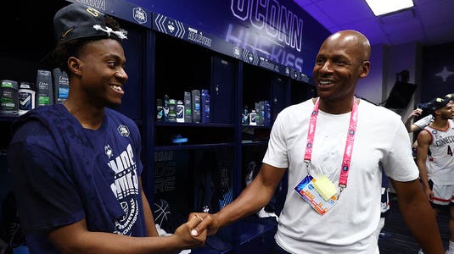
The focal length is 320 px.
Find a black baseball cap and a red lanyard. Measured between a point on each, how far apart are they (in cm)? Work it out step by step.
Black baseball cap: pixel (80, 26), depth: about 105.1 cm
Red lanyard: pixel (348, 141), depth: about 121.8 cm
Offset across the image: about 101.9 cm
Depth offset = 121.8 - 105.1 = 16.7 cm
Total distance = sqrt(offset across the image^2 + depth offset^2) = sqrt(101.9^2 + 16.7^2) = 103.3 cm
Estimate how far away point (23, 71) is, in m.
1.66
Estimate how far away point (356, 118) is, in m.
1.25
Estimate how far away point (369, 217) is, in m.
1.22
